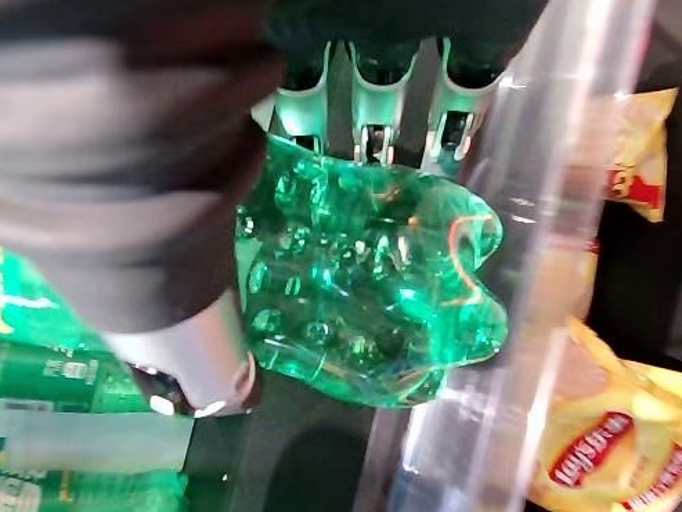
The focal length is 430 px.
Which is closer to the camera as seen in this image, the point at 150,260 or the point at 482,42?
the point at 150,260

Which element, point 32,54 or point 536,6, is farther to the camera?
point 536,6

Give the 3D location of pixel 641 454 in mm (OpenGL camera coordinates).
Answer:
(234, -156, -353)

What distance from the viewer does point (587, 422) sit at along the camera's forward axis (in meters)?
0.346

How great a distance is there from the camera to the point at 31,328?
0.338 feet

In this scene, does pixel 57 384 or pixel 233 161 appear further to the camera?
pixel 57 384

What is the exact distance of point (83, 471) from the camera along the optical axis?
32.6cm

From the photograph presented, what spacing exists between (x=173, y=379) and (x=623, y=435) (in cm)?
38.6

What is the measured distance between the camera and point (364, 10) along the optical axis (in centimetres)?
6.9

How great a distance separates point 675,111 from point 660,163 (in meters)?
0.052

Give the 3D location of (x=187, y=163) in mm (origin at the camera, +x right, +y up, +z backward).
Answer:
(-18, 11, -50)

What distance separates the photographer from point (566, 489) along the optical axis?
362mm

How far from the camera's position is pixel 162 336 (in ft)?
0.222

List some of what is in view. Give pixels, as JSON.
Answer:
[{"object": "clear rail", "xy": [536, 177]}]

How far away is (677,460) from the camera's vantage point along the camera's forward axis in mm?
358

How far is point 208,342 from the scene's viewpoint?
7.4cm

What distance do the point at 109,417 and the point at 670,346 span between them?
0.497 m
